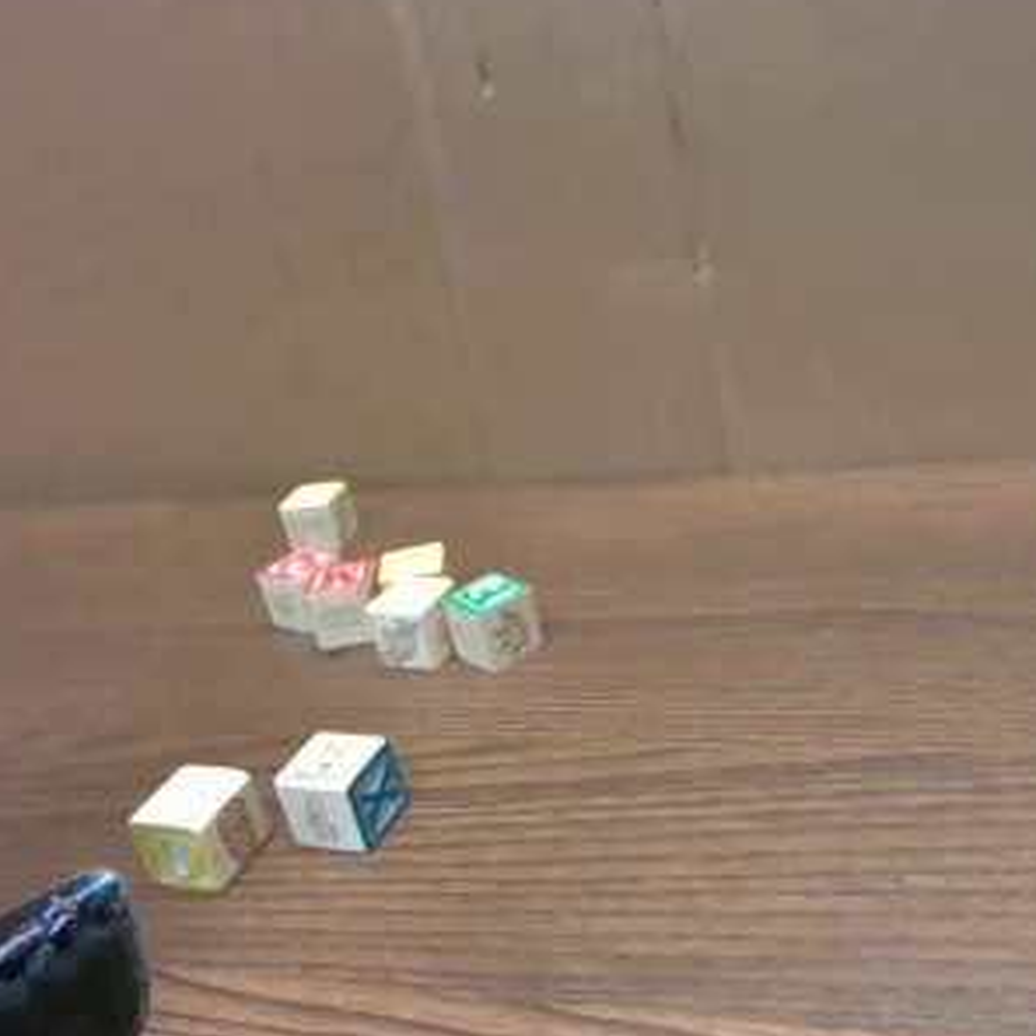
### how wide the block seen at (197, 824) is (millimeters)? Number only.
49

### If I'm looking through this camera, how far away is the block seen at (197, 824) (millimeters)? Number only.
385

